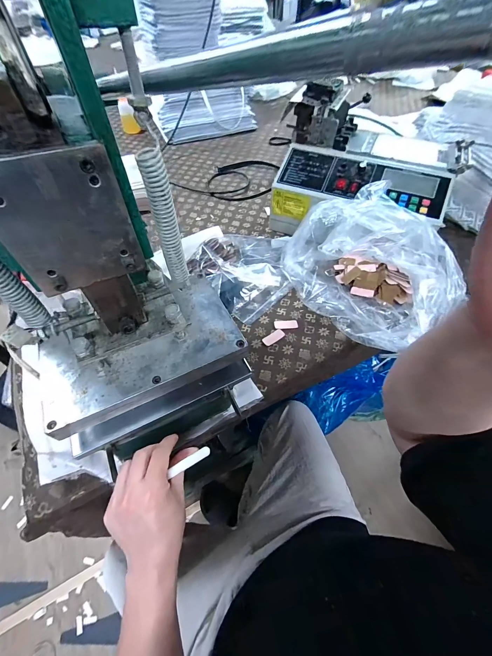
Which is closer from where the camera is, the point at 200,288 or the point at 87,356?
the point at 87,356

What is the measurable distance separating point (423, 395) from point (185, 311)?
1.115 feet

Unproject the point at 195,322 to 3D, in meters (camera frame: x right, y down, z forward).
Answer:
(-0.081, -0.009, 0.433)

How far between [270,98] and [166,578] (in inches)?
65.90

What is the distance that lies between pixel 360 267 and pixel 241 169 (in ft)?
1.877

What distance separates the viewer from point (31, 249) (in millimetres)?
234

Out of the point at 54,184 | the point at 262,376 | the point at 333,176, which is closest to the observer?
the point at 54,184

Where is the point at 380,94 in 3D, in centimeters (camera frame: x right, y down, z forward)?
(65.3, -113.7, 132.6)

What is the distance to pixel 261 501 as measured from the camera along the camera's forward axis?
0.592 metres

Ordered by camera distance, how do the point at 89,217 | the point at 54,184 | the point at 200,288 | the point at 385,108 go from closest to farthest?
the point at 54,184 < the point at 89,217 < the point at 200,288 < the point at 385,108

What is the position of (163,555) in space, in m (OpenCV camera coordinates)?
(-0.093, 0.257, 0.308)

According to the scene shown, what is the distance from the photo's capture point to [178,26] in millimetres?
993

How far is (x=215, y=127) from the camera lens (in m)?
1.078

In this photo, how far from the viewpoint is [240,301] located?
62.9 cm

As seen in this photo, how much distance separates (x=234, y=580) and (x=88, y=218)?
58.9 cm

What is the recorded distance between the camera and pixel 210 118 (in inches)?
41.61

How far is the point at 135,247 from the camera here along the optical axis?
0.276 meters

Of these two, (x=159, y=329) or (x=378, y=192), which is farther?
(x=378, y=192)

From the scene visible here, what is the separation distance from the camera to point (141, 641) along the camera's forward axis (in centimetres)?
28.3

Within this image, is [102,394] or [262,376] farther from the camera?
[262,376]

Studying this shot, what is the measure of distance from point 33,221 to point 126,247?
0.074m

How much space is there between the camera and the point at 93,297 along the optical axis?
30.6cm

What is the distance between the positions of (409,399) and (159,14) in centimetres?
141.0
